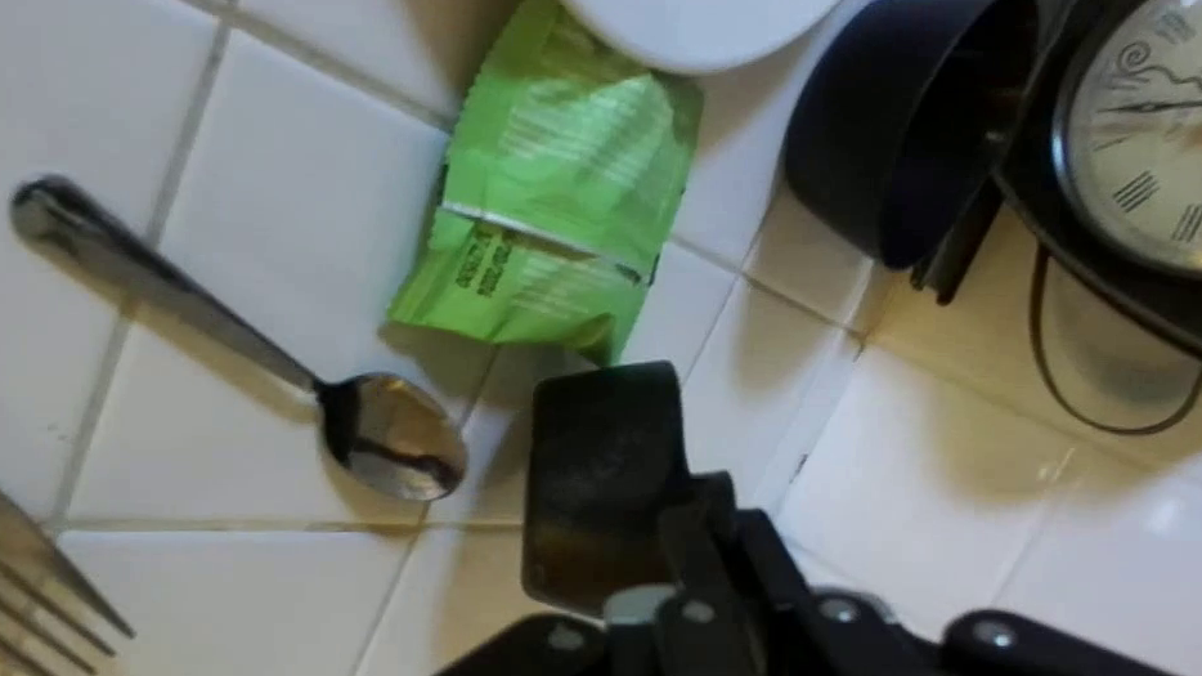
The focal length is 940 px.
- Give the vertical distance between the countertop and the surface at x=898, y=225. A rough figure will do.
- 0.04 m.
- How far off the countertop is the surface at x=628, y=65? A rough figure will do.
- 0.02 m.
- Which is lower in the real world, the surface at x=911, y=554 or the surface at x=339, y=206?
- The surface at x=339, y=206.
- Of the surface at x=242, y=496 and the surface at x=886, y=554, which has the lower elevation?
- The surface at x=242, y=496.
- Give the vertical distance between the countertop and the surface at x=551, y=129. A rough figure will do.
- 0.02 m.
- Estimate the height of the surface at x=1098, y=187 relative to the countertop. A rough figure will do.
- 0.07 m.
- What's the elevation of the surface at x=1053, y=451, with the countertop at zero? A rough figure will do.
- 0.10 m.
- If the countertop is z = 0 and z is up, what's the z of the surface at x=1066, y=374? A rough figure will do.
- 0.09 m.
